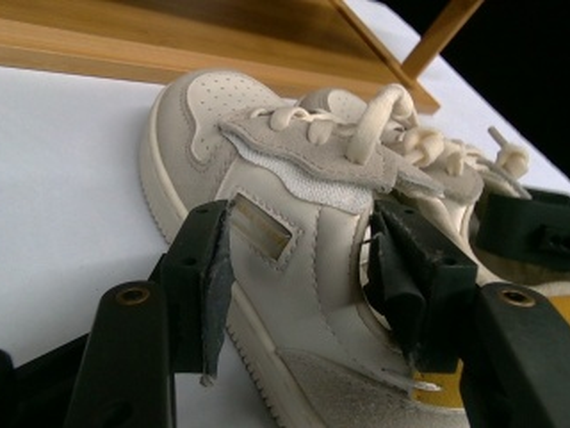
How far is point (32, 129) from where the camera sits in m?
0.142

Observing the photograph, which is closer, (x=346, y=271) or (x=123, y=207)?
(x=346, y=271)

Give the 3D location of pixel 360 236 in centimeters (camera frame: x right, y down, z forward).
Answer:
(1.9, 0.5, 9.6)

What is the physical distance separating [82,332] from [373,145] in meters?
0.098

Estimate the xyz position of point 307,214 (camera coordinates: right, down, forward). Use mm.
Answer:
(6, 0, 97)

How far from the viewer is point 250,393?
12.2 cm

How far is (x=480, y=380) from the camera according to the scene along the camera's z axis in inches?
2.71

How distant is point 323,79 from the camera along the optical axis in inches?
10.70

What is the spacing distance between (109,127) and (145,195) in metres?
0.039

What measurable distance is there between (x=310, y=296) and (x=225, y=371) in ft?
0.159

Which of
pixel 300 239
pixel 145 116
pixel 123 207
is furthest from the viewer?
pixel 145 116

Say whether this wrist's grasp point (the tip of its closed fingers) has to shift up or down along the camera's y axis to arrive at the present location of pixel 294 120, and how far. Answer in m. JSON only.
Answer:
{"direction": "up", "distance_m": 0.036}

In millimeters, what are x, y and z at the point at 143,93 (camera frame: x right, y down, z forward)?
(-69, -59, 186)

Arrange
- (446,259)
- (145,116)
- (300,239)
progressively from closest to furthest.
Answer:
(446,259), (300,239), (145,116)

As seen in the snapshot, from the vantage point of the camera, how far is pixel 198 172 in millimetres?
122

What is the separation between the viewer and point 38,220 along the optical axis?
0.121 metres

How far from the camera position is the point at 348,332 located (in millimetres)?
90

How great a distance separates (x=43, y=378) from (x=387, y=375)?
68mm

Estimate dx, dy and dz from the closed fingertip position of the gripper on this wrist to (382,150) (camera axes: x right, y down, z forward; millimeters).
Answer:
(23, -25, 2)

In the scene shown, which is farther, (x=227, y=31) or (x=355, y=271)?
(x=227, y=31)

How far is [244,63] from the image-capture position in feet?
0.763

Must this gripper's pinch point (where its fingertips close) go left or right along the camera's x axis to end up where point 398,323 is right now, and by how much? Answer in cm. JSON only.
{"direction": "right", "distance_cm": 1.8}

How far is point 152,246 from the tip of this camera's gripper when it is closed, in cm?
5.8

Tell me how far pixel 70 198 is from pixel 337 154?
3.70 inches

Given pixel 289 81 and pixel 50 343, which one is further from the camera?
pixel 289 81

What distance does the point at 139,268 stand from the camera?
12.9cm

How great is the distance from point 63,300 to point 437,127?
12.81 inches
